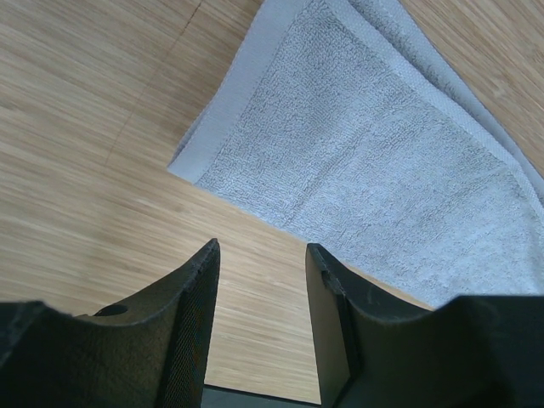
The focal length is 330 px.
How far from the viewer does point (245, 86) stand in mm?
163

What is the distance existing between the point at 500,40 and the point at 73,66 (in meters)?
0.21

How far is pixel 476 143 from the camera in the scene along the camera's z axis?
0.639ft

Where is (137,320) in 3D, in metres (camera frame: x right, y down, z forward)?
(-0.025, 0.021, 0.060)

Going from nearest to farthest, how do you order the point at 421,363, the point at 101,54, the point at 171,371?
1. the point at 421,363
2. the point at 171,371
3. the point at 101,54

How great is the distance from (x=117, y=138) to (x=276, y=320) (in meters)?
0.21

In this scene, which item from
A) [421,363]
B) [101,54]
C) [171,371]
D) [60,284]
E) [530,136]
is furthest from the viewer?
[60,284]

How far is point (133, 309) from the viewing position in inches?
2.87

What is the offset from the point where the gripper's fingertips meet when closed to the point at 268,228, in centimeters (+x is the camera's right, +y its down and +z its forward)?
(0.0, -0.3, 8.0)

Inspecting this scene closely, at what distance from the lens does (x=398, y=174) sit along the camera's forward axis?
20.5cm

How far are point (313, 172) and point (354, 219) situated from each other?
0.05 meters

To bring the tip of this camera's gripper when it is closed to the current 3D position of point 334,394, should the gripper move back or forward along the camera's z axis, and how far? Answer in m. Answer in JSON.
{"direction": "back", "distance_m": 0.063}

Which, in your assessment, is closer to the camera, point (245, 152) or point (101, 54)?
point (101, 54)

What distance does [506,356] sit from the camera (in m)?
0.03

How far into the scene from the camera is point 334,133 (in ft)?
0.60

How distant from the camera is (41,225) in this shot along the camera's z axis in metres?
0.21

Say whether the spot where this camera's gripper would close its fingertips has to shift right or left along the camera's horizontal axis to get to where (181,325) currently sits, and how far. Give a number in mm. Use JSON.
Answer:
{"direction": "left", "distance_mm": 18}

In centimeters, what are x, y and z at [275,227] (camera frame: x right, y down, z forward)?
(0.2, 1.5, 22.6)

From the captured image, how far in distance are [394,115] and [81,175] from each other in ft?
0.59

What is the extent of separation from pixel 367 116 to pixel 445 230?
0.362 feet

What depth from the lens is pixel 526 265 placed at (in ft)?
0.88

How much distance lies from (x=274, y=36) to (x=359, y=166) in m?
0.09

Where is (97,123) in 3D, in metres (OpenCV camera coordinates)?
(-0.091, -0.043, 0.172)

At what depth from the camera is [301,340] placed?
32.6 cm

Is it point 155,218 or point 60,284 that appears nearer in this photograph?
point 155,218

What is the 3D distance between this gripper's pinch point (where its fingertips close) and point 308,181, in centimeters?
6.9

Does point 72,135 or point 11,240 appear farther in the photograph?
point 11,240
